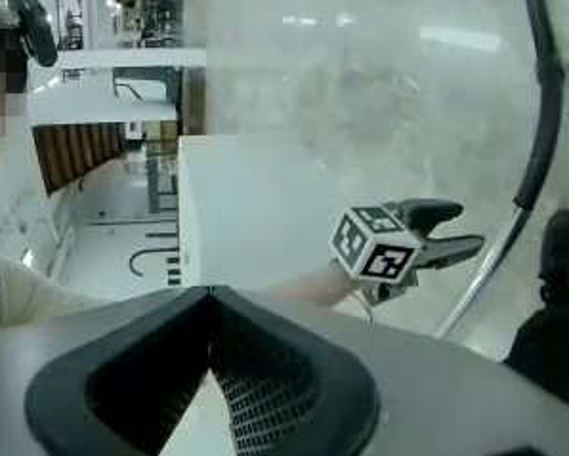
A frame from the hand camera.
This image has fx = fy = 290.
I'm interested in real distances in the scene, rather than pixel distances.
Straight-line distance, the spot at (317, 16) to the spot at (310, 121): 0.45 meters.
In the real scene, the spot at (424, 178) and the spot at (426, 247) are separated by 0.43 meters, point to point.
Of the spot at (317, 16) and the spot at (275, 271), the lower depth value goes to the spot at (275, 271).
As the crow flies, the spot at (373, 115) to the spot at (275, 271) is 0.55 meters.
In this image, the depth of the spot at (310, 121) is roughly 1.21 meters.
